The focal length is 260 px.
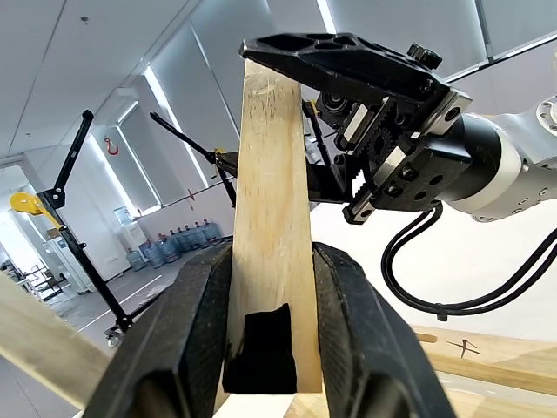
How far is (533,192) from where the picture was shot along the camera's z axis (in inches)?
6.52

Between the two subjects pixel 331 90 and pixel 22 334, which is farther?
pixel 331 90

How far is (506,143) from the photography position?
0.152 meters

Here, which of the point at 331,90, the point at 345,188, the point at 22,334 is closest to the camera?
the point at 22,334

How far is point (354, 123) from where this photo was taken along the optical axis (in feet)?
0.528

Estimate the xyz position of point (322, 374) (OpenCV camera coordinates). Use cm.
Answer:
(1.2, 4.1, 7.5)

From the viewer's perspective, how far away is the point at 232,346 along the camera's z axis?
0.260 feet

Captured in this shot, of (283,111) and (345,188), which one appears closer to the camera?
(283,111)

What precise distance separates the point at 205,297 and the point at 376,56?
0.382ft

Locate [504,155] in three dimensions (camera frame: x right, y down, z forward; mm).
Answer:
(129, -41, 150)

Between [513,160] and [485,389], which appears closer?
[513,160]

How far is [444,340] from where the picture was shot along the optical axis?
0.777 feet

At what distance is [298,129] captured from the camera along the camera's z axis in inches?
4.30

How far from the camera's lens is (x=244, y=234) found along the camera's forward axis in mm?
93

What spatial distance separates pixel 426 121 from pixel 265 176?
0.087 metres

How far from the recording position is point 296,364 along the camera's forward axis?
0.078 metres

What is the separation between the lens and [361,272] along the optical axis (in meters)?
0.074

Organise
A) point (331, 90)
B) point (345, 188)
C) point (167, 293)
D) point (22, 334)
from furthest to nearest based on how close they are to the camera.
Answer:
point (345, 188), point (331, 90), point (22, 334), point (167, 293)

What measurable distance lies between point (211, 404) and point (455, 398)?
22.0 centimetres

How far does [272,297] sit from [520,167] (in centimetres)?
16.7

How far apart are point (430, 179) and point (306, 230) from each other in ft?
0.277

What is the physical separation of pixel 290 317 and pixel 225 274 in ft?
0.078

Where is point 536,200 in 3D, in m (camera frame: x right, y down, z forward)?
(0.168, -0.018, 0.171)
